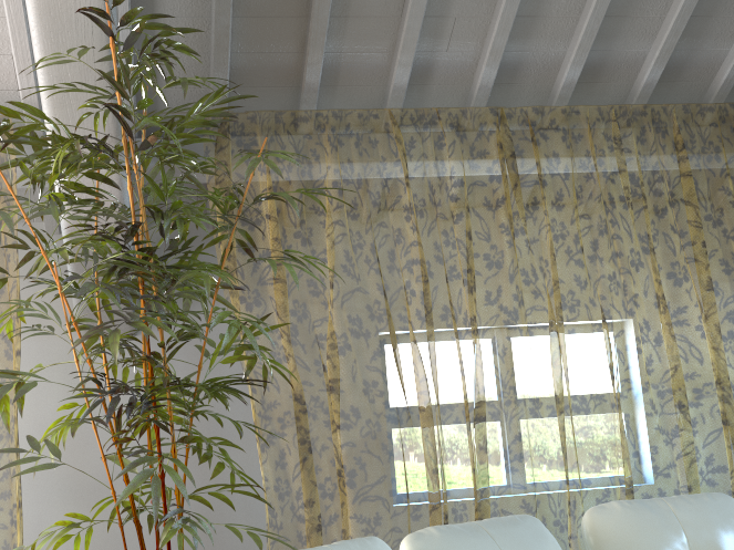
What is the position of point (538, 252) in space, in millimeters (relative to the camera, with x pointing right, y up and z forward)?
(1767, 229, 10252)

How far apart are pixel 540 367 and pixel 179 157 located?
7582mm

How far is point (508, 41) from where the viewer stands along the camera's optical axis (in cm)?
467

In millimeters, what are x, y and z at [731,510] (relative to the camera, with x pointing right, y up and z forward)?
(977, -634, 2697)

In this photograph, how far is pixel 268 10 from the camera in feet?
14.0

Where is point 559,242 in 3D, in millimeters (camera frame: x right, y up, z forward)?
(1964, 329, 10159)

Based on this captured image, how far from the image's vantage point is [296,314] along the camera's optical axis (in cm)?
1069

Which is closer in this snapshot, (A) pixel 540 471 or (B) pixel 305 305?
(A) pixel 540 471

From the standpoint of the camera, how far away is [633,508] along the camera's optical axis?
264 centimetres

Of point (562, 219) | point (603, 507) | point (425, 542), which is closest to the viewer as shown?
point (425, 542)

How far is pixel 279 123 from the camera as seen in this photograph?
1087cm

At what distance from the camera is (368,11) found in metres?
4.38

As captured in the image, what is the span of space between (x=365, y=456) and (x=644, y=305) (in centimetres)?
317

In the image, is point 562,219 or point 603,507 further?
point 562,219

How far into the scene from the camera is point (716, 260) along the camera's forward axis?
10114mm

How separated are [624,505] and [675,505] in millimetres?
140

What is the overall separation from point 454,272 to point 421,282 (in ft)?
1.19

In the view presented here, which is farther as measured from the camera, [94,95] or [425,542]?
[94,95]

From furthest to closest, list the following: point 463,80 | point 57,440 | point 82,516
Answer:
point 463,80, point 57,440, point 82,516

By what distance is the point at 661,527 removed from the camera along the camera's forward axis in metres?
2.60

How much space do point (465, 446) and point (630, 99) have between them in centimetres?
536

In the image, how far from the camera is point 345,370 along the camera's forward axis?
10.2 meters

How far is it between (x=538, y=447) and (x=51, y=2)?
7.21m
